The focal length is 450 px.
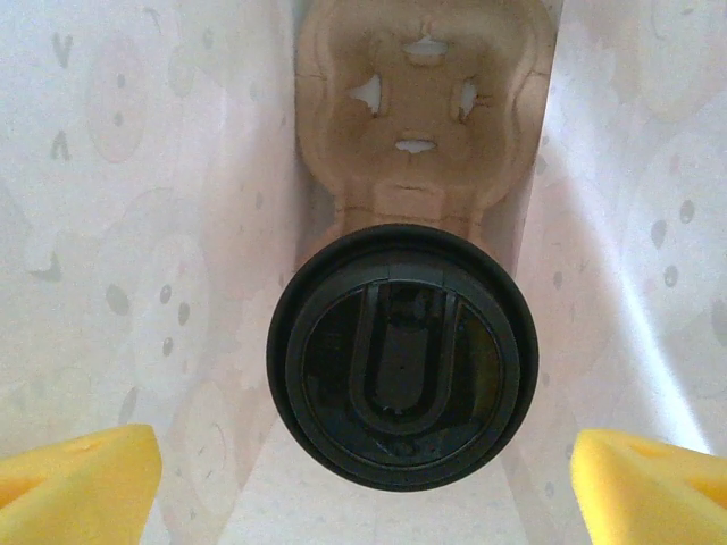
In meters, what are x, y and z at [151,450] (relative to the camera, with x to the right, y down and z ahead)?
(-0.044, 0.036, 0.092)

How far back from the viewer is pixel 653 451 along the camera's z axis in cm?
7.8

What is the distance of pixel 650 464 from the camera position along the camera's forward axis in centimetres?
7.3

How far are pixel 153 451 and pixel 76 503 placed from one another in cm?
2.3

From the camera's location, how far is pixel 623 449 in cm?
7.8

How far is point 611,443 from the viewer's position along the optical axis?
0.081 metres

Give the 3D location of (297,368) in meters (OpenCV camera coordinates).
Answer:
(-0.020, 0.028, 0.134)

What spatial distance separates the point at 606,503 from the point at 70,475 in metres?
0.092

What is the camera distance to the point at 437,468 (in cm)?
14.0

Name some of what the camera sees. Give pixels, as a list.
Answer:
- pulp carrier tray (422, 125)
- takeout coffee (400, 353)

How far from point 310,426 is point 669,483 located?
95 millimetres

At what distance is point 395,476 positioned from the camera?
14.2 cm

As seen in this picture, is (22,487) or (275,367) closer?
(22,487)

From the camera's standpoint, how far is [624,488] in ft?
0.250

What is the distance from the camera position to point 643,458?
0.075 meters
